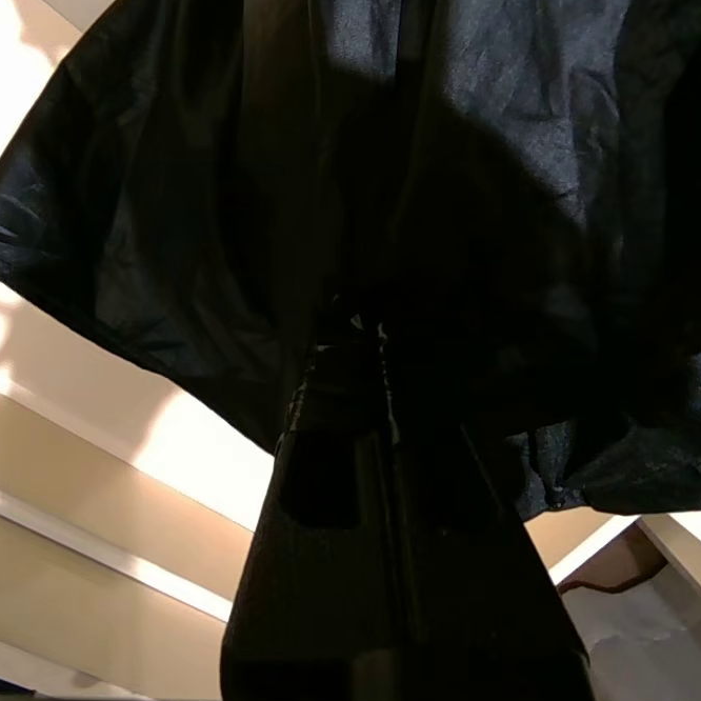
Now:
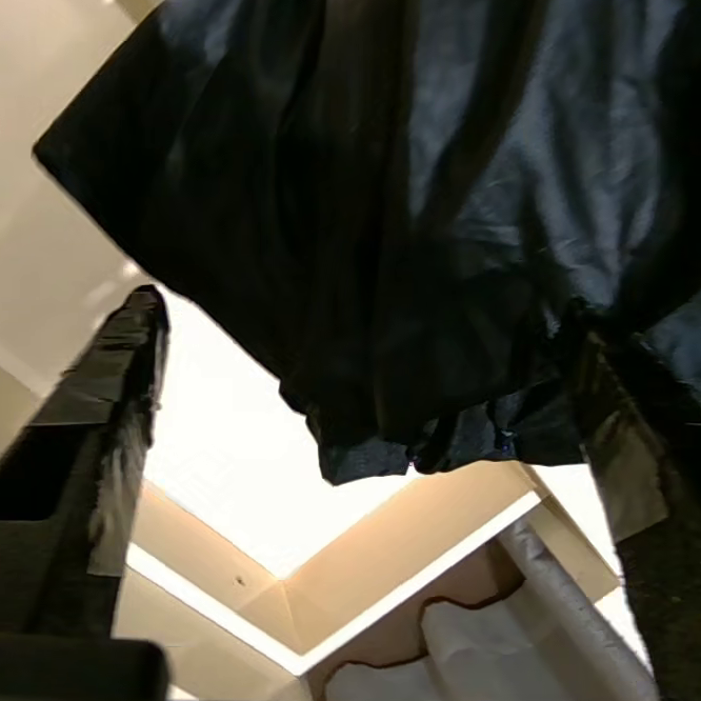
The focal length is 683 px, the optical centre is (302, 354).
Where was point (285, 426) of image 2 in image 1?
hidden
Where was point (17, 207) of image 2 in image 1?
hidden
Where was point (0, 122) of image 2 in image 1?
hidden
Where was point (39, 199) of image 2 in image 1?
hidden
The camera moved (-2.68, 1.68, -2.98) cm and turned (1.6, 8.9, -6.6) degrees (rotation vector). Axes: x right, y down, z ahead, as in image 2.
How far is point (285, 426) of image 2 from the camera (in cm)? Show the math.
In image 1: hidden, so can't triangulate
Depth ≈ 41.2 cm
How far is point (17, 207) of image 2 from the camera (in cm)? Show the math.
In image 1: hidden, so can't triangulate
Depth ≈ 32.2 cm
